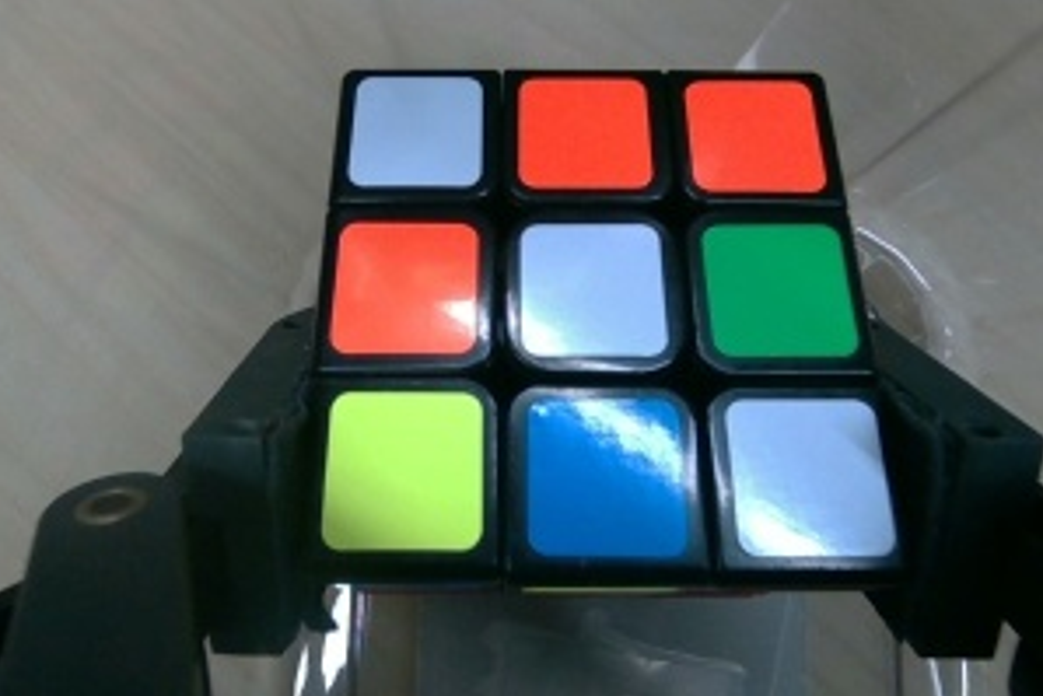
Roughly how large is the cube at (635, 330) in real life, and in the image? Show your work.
Physical size ≈ 5.7 cm
Edge pixels: (320, 330), (866, 330)
Size in pixels = 866 - 320 = 546 px
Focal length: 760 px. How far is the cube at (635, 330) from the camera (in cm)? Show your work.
Depth = focal length * physical size / size in pixels = 760 * 5.7 / 546 = 7.9 cm
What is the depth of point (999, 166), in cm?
15.5
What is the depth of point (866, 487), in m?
0.073
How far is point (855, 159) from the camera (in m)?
0.156
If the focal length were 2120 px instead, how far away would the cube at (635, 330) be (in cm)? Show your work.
Depth = focal length * physical size / size in pixels = 2120 * 5.7 / 546 = 22.1 cm
